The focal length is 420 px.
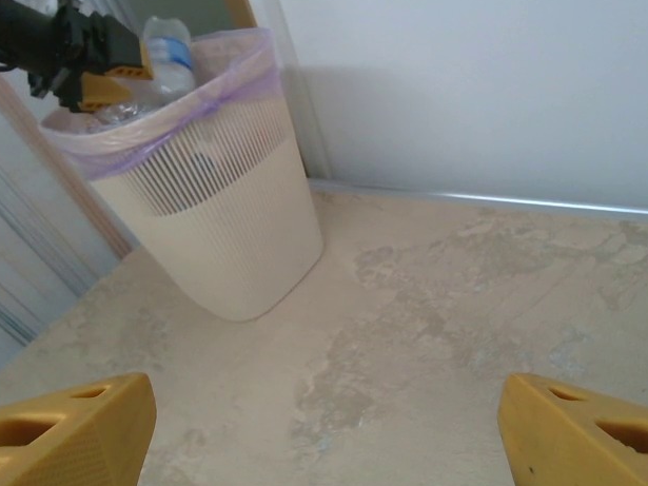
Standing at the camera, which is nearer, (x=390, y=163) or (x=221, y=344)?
(x=221, y=344)

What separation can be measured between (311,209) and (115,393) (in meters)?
0.515

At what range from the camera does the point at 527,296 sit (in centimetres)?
47.5

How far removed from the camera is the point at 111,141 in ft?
1.230

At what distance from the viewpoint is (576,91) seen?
21.15 inches

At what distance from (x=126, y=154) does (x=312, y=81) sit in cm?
45.0

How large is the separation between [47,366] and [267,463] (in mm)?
409

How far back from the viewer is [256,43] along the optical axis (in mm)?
480

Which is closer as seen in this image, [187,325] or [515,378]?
[515,378]

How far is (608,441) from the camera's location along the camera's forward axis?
6.3 cm

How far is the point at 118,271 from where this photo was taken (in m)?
0.752

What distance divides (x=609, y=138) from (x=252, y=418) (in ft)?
1.900

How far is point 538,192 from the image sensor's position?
25.95 inches

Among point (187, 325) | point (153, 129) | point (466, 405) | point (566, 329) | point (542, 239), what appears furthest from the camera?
point (187, 325)

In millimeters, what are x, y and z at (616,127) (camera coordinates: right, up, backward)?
(385, 152, -541)

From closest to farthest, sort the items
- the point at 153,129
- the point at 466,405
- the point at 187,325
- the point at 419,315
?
the point at 153,129 → the point at 466,405 → the point at 419,315 → the point at 187,325

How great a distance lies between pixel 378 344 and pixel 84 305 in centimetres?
52.0

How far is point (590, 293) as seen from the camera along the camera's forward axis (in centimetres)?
45.6

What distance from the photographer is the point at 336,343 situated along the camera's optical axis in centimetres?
50.0

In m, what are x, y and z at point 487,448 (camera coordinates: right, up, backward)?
(0.146, -0.184, -0.368)

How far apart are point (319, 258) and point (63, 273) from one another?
496 mm

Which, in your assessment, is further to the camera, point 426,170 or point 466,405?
point 426,170

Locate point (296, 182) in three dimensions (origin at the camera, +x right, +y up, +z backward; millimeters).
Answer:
(-35, 77, -537)
